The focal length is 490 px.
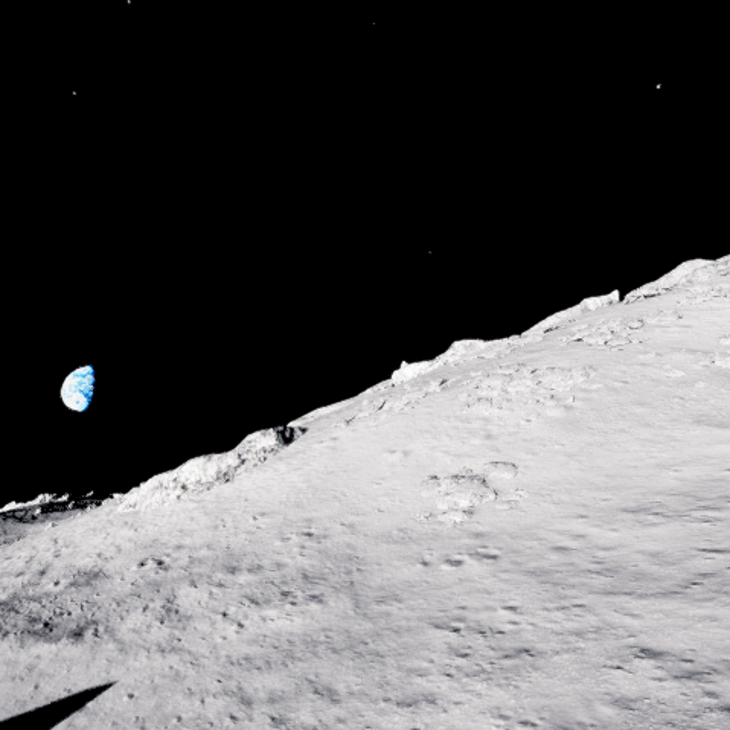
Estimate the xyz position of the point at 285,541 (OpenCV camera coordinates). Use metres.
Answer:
(-3.65, 7.95, 22.15)

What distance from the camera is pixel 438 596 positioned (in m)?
14.7

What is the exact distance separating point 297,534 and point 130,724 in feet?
37.0

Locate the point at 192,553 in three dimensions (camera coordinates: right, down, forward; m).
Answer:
(-8.41, 9.15, 23.50)

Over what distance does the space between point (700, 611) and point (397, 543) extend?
10.2 m

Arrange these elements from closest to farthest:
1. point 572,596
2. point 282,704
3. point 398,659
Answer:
point 282,704
point 398,659
point 572,596

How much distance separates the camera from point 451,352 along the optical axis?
52.0 meters

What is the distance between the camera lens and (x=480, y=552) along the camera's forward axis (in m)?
16.8

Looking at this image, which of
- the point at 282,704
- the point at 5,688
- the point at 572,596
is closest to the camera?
the point at 282,704

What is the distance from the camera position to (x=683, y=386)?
26111 millimetres

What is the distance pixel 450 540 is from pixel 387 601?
4023mm

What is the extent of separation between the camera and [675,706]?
28.3ft

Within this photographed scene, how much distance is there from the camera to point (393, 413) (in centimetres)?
3641

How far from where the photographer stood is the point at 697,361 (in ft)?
94.9

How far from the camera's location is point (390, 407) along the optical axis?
38.1 m

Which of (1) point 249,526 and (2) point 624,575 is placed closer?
(2) point 624,575

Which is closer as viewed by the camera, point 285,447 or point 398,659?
point 398,659

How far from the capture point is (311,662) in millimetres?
12850

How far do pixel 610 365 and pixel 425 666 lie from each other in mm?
25155

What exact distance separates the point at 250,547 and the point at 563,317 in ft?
144

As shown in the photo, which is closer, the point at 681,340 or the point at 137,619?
the point at 137,619

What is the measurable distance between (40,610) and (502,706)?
19.9 meters

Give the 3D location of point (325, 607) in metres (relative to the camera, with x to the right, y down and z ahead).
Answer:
(-1.32, 7.64, 15.73)
